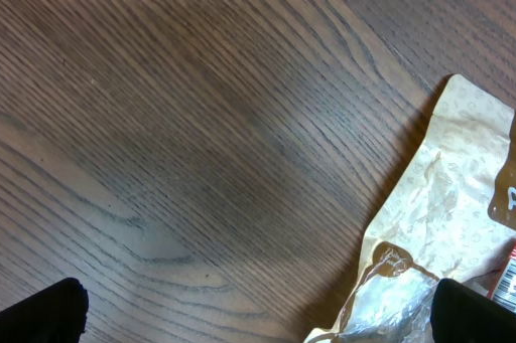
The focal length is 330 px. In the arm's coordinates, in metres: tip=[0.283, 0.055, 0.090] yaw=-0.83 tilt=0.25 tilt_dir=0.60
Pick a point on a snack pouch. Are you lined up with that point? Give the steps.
Snack pouch: pixel (480, 197)
Spot straight below the gripper: (245, 204)
Error right in the picture ≈ 0.121 m
Error up in the picture ≈ 0.012 m
Picture right, in the arm's axes = (cos(yaw), sin(yaw)) = (cos(-0.83), sin(-0.83)) = (0.675, -0.738)
Picture up, in the arm's axes = (-sin(yaw), cos(yaw)) = (0.738, 0.675)
Move = error right · picture right + error up · picture up = 0.121 · (0.675, -0.738) + 0.012 · (0.738, 0.675) = (0.091, -0.081) m
Target = tip + move = (0.283, 0.055) + (0.091, -0.081) = (0.374, -0.026) m
Distance to move = √(0.091² + (-0.081)²) = 0.122 m
Lined up (within 0.02 m)? 0.122 ≥ 0.02, so no
